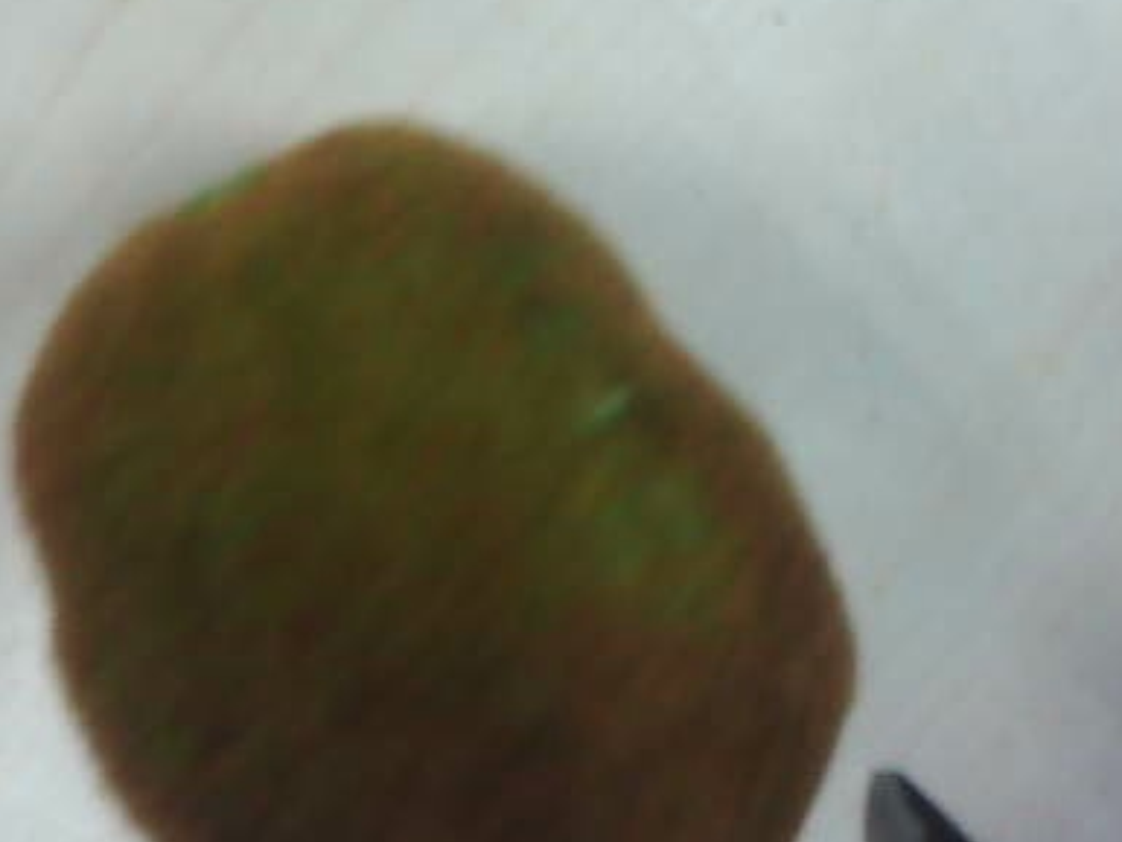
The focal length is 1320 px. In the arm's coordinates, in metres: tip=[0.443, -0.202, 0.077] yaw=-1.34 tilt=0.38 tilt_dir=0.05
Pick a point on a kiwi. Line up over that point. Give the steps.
Kiwi: pixel (429, 537)
Spot straight below the gripper: (353, 735)
Offset right in the image ≈ 0.006 m
Offset up in the image ≈ 0.015 m
Image right, in the arm's axes = (cos(yaw), sin(yaw)) = (cos(-1.34), sin(-1.34)) = (0.229, -0.973)
Image up, in the arm's axes = (-sin(yaw), cos(yaw)) = (0.973, 0.229)
Move = offset right × image right + offset up × image up = 0.006 × (0.229, -0.973) + 0.015 × (0.973, 0.229) = (0.016, -0.002) m
Goal = tip + move = (0.443, -0.202) + (0.016, -0.002) = (0.459, -0.204) m
Distance to move = √(0.016² + (-0.002)²) = 0.016 m
Lined up already (within 0.02 m)? 0.016 < 0.02, so yes
